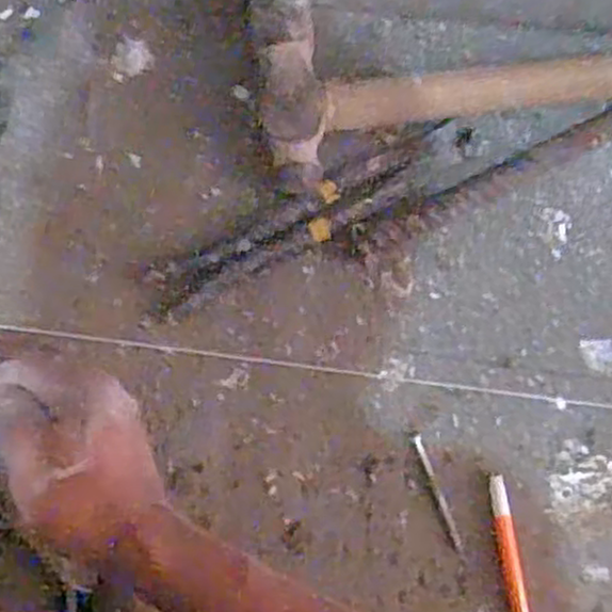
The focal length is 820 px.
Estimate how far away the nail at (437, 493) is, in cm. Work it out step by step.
Edge pixels: (413, 435), (461, 553)
Real size ≈ 7.6 cm
Size in pixels = sqrt((461 - 413)^2 + (553 - 435)^2) = 127 px
Depth = focal length * real size / size in pixels = 820 * 7.6 / 127 = 49.1 cm
